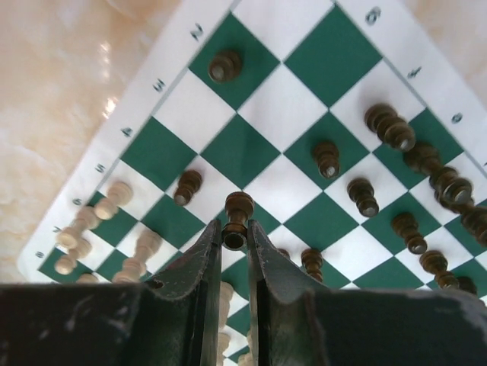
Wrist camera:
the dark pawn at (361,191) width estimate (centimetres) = 1.2
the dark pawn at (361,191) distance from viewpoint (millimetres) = 176
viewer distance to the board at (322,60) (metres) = 0.157
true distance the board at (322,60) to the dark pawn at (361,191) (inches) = 3.0
